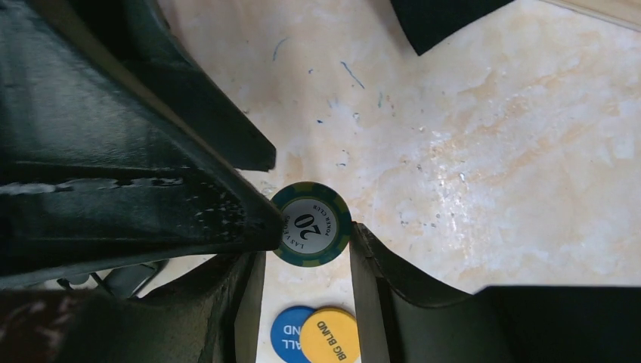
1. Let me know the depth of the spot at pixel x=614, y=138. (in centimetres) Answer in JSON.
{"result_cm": 21.4}
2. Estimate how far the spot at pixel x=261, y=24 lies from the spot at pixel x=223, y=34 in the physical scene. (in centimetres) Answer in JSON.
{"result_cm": 2.8}
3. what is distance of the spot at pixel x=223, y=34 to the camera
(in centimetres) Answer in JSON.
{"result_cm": 23.1}
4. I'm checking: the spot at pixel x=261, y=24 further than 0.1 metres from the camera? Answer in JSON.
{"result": true}
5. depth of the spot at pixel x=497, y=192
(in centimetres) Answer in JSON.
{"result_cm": 22.6}
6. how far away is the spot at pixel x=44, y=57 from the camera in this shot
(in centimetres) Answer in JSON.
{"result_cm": 6.8}
